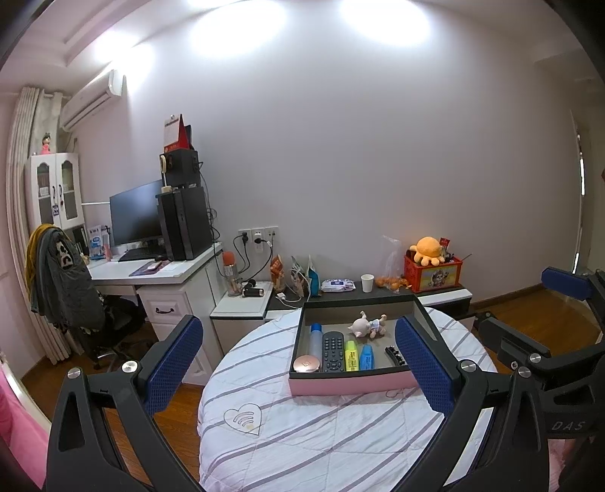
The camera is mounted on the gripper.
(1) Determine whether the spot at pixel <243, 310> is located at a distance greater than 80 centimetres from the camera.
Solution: yes
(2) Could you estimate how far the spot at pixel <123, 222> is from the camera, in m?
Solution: 1.254
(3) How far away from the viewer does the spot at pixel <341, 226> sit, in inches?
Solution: 52.3
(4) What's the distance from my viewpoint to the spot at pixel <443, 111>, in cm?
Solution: 108.0
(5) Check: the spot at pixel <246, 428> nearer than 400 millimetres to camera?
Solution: yes
